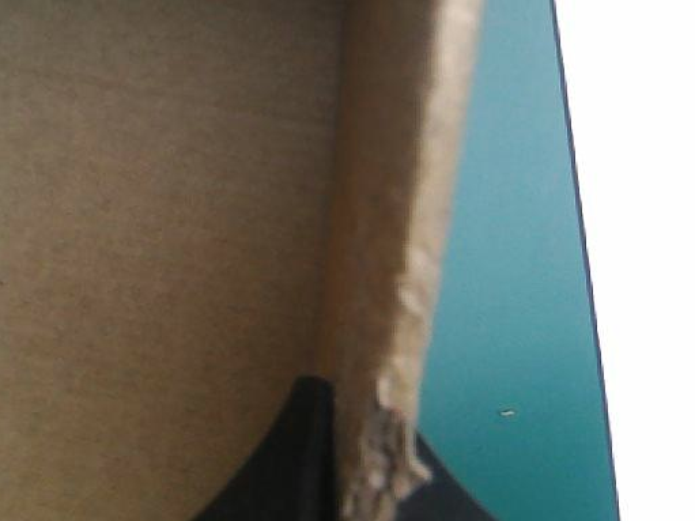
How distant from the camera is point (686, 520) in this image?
29.5cm

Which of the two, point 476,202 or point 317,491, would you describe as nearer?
point 317,491

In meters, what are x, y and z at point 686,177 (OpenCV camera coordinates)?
(0.138, -0.034, 0.278)

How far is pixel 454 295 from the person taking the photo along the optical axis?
25.9 cm

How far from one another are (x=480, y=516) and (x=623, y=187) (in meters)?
0.224

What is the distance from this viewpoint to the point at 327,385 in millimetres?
115

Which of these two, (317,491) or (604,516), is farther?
(604,516)

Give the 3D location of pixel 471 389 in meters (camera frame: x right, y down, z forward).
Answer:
(0.048, 0.050, 0.264)

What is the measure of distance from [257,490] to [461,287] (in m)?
0.186

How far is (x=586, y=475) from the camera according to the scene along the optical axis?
27.9 cm

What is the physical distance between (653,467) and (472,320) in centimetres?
10.5

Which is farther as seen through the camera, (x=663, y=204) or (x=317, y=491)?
(x=663, y=204)

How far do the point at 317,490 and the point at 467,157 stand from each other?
190 mm

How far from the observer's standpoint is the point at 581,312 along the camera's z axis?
0.890 ft

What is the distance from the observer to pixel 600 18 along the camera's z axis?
26.3cm

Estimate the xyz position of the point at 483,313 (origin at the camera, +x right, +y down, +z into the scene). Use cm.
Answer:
(5.3, 2.1, 26.2)

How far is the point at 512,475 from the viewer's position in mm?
271

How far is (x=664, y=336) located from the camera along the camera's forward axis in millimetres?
283

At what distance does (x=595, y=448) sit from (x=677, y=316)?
65 millimetres

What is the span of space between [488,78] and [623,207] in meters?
0.077

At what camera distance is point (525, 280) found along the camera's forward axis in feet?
0.868
